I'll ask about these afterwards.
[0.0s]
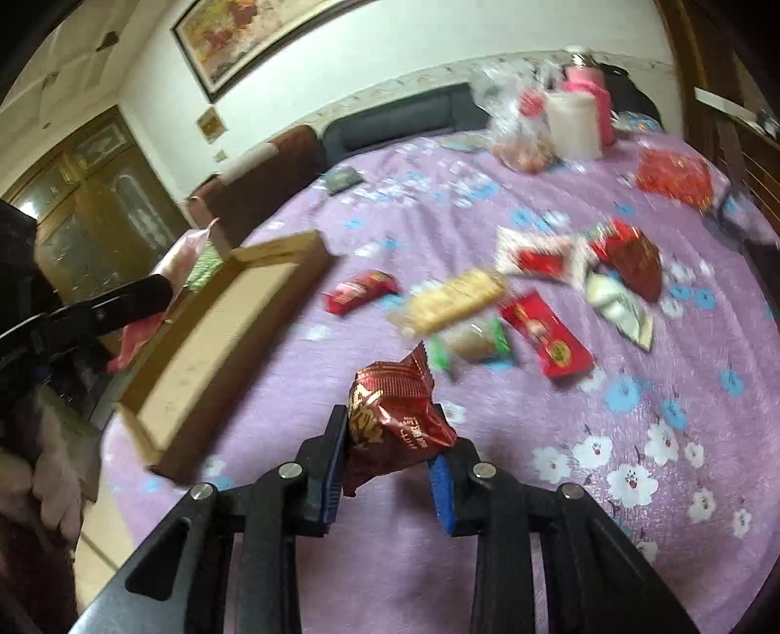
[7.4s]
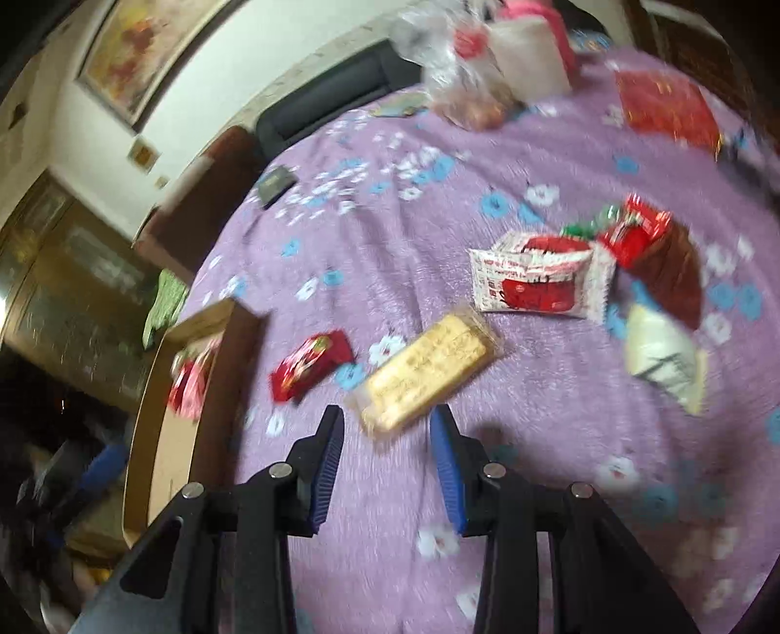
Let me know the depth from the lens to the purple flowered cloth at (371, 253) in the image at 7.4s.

Looks like 9.1 inches.

